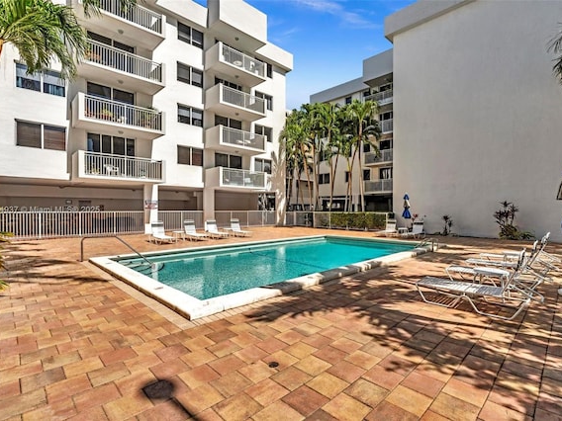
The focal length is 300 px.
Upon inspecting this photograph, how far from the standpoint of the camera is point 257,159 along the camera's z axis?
2374cm

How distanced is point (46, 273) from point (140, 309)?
14.2ft

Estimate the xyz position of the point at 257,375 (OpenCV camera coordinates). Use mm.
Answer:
(-230, 1657, 3058)

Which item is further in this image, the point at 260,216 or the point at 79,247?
the point at 260,216

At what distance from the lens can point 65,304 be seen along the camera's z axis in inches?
208

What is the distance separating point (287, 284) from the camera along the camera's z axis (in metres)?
6.06

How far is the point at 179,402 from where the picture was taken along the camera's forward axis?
8.68 feet

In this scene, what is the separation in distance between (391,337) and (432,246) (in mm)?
8736

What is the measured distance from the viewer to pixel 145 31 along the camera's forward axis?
16316 mm

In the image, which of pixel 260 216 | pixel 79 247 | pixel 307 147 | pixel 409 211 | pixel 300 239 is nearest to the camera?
pixel 79 247

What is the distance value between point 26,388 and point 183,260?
8142 mm

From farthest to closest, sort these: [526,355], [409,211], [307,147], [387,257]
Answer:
1. [307,147]
2. [409,211]
3. [387,257]
4. [526,355]

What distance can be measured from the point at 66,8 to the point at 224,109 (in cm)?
1136

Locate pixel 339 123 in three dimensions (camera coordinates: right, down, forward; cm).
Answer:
(462, -684, 2347)

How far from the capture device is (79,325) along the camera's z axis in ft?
14.4

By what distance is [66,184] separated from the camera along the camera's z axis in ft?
58.0

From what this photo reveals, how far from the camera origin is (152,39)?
17.0m

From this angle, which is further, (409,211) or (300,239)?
(409,211)

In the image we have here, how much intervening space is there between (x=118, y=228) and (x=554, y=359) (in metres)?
18.1

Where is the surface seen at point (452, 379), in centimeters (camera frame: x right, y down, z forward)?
(168, 165, 291)

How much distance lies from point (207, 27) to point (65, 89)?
972 centimetres

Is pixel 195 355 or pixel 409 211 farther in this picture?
pixel 409 211

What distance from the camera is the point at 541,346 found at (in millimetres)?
3585
